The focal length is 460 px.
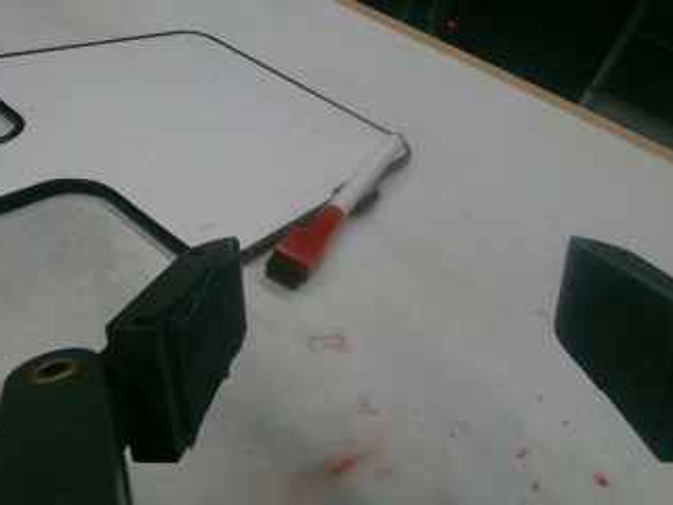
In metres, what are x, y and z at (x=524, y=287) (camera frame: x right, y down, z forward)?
(0.090, 0.017, 0.212)

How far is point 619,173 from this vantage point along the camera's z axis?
1.069ft

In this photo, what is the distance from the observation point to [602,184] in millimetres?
307

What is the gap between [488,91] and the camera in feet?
1.293

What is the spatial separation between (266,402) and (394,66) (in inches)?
13.00

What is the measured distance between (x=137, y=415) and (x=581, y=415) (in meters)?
0.159

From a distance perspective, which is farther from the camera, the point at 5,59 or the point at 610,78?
the point at 610,78

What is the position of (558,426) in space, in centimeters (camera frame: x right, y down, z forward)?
(8.0, 6.3, 16.0)

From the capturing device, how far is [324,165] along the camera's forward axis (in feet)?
0.819

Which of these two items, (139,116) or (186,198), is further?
(139,116)

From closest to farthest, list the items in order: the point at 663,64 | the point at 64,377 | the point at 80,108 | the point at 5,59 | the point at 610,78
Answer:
the point at 64,377
the point at 80,108
the point at 5,59
the point at 663,64
the point at 610,78

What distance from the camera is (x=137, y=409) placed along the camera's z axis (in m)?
0.069

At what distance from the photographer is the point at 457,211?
24.8 centimetres

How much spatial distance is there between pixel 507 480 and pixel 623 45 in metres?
1.629

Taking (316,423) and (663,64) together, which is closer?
(316,423)

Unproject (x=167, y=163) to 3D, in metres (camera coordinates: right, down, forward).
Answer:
(-0.081, -0.043, 0.224)

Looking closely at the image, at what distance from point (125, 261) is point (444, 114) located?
0.251 m

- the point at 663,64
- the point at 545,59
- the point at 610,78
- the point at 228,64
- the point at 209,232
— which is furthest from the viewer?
the point at 545,59

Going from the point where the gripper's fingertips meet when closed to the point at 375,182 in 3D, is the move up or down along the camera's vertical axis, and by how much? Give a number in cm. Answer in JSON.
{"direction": "up", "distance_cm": 4.5}

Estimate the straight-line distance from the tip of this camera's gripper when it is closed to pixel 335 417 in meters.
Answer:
0.062

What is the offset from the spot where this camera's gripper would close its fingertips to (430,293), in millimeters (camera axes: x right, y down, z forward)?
(25, 12, 86)

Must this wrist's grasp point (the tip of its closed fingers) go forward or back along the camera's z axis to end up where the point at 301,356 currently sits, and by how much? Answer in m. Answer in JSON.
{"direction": "forward", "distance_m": 0.051}

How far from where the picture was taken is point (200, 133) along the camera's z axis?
249 mm

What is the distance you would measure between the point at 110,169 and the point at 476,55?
188.0 centimetres

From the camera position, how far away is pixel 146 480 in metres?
0.125

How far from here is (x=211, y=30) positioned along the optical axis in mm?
369

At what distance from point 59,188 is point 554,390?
0.709 feet
